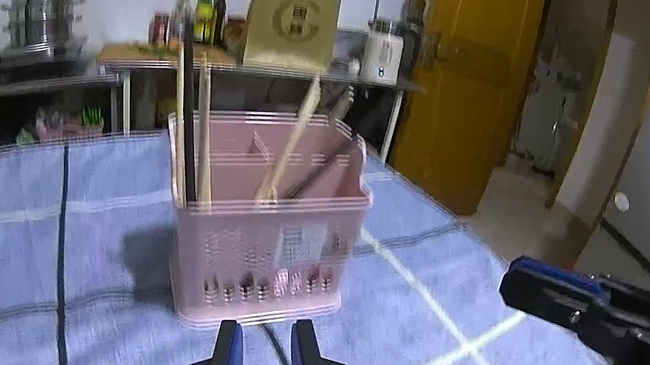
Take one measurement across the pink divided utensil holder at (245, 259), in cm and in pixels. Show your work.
Actual span ≈ 17.7 cm
Edge pixels: (269, 114), (272, 321)
Span in pixels = √((272 − 269)² + (321 − 114)²) = 207 px
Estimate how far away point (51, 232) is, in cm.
35.4
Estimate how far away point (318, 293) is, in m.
0.324
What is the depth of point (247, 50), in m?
1.139
